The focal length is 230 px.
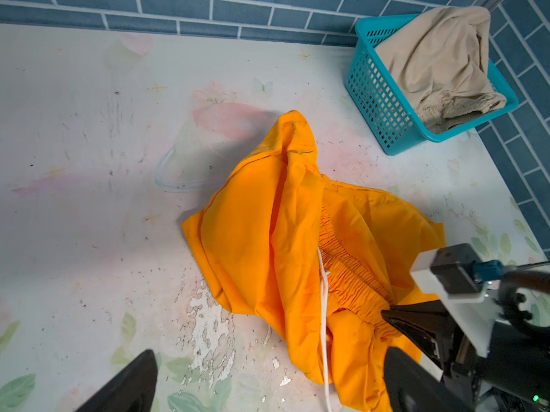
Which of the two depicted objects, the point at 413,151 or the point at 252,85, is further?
the point at 413,151

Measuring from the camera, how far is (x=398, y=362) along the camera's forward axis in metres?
0.080

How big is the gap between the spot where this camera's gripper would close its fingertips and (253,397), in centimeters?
26.1

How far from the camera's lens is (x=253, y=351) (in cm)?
30.2

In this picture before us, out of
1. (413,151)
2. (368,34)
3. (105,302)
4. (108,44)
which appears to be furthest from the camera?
(413,151)

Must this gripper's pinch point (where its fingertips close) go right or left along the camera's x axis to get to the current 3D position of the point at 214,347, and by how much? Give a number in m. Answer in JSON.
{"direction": "left", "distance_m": 0.076}

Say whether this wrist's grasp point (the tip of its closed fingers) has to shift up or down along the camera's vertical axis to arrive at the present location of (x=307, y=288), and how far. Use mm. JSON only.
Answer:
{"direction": "down", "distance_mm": 31}

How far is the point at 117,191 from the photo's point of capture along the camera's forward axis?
1.054ft

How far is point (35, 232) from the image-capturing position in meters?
0.275

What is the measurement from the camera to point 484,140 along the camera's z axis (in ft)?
2.357

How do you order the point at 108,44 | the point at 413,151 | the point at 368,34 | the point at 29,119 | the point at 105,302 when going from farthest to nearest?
1. the point at 413,151
2. the point at 368,34
3. the point at 108,44
4. the point at 29,119
5. the point at 105,302

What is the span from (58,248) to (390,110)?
0.570 meters

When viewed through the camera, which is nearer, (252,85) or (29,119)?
(29,119)

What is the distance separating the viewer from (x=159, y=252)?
0.310m

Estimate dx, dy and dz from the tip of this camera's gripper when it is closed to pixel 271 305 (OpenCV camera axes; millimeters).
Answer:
(-2, 56, 184)

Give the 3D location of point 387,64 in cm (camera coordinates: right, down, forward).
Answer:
(25.0, -29.4, 54.7)

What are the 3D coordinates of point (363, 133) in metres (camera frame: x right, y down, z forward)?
(0.196, -0.147, 0.530)

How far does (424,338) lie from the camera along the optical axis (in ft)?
0.813

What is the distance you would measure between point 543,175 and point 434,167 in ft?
1.005

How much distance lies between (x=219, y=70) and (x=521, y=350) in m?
0.548

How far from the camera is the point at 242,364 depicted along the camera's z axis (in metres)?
0.292

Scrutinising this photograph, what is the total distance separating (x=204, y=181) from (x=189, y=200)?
0.125 feet

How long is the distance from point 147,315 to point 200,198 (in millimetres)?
163

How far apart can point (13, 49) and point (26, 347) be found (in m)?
0.392

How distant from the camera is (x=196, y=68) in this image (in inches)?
17.45

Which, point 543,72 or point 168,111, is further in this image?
point 543,72

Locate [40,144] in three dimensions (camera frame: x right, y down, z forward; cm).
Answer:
(-31.8, -7.8, 31.3)
